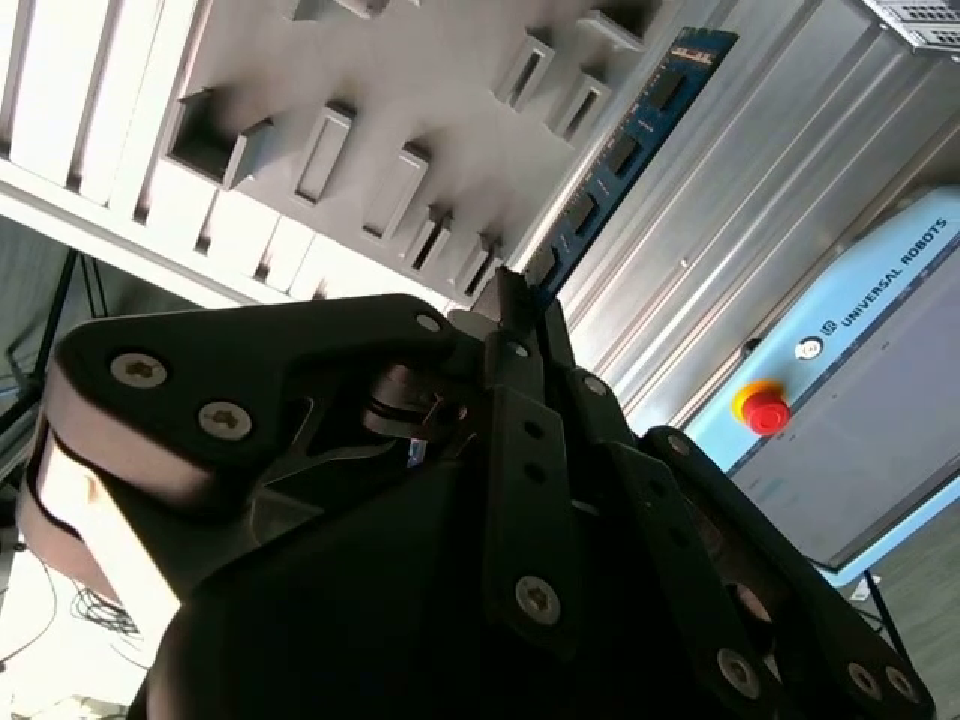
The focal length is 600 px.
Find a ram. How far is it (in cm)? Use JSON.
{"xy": [638, 126], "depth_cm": 14.4}
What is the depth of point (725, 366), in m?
0.43
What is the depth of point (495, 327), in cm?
13.5
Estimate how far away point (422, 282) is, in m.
0.39
